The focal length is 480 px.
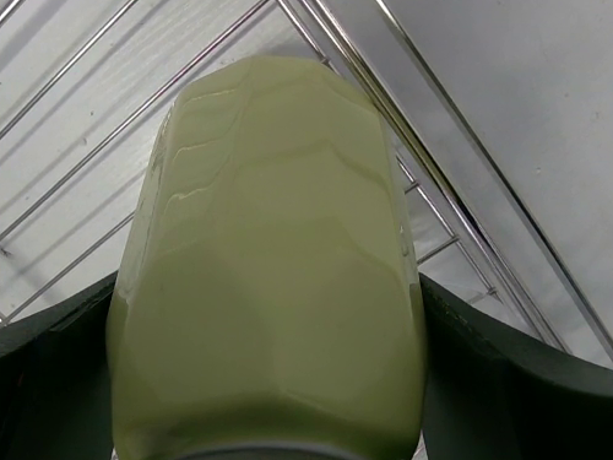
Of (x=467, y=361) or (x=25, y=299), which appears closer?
(x=467, y=361)

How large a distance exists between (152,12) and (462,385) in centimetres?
18.4

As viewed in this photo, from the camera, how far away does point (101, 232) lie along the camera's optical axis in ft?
0.773

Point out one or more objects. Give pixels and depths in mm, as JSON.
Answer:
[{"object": "pale green mug", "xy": [271, 206], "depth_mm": 104}]

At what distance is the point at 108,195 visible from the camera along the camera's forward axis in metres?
0.228

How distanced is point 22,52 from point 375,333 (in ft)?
0.664

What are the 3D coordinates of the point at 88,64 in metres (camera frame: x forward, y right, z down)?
(0.206, -0.096, -0.073)

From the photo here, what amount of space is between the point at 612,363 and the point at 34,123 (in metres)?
0.306

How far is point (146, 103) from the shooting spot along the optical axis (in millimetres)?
209

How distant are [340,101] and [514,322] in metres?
0.164

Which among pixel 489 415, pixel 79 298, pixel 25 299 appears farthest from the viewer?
pixel 25 299

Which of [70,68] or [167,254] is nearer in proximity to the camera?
[167,254]

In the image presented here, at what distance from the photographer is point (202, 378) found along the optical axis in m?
0.085

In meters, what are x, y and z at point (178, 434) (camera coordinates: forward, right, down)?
(0.083, -0.022, 0.036)

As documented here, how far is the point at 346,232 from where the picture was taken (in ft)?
0.338

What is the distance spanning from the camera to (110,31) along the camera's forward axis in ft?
0.656

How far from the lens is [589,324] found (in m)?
0.239

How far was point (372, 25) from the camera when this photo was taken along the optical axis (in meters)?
0.194
